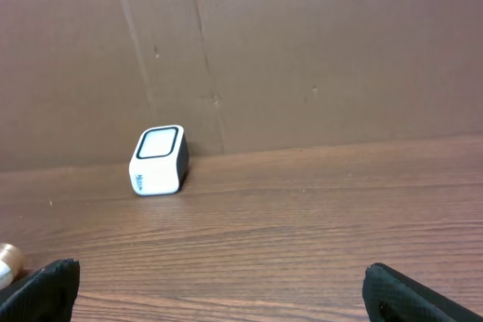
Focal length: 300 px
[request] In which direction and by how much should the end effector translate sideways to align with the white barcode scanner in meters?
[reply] Left 0.109 m
